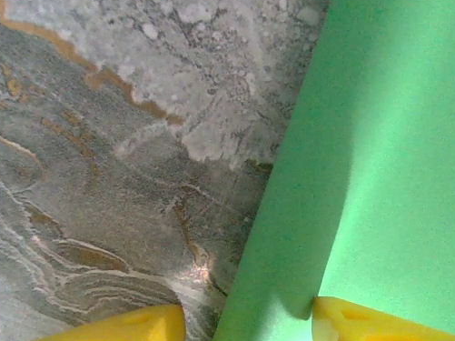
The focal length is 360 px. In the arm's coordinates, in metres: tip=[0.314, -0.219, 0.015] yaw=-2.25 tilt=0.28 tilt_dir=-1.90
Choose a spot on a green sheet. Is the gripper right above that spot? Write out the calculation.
Green sheet: at (401, 155)
Where the gripper would land: (242, 317)
Error right in the picture: about 0.037 m
Error up in the picture: about 0.042 m
Picture right, in the arm's axes = (cos(yaw), sin(yaw)) = (cos(-2.25), sin(-2.25)) = (-0.628, -0.778)
Picture up, in the arm's axes = (-sin(yaw), cos(yaw)) = (0.778, -0.628)
Move = error right * picture right + error up * picture up = 0.037 * (-0.628, -0.778) + 0.042 * (0.778, -0.628) = (0.009, -0.055) m
Target = tip + move = (0.314, -0.219) + (0.009, -0.055) = (0.323, -0.274) m
Distance to move = sqrt(0.009^2 + (-0.055)^2) = 0.056 m
Lined up (within 0.02 m)? 0.056 >= 0.02, so no
